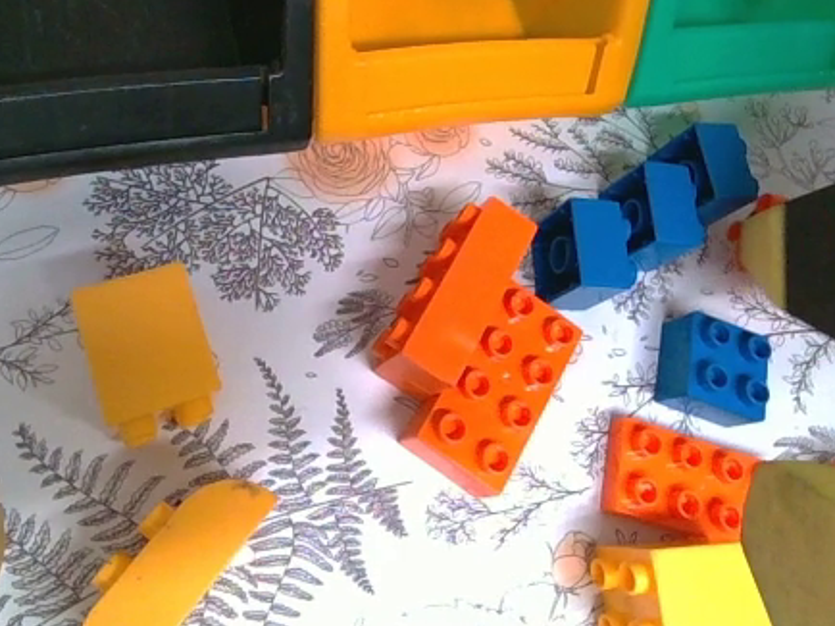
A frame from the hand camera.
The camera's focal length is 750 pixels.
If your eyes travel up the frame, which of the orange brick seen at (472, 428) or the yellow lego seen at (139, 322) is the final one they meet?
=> The yellow lego.
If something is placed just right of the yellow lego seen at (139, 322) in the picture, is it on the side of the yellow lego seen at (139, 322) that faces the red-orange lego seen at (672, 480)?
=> Yes.
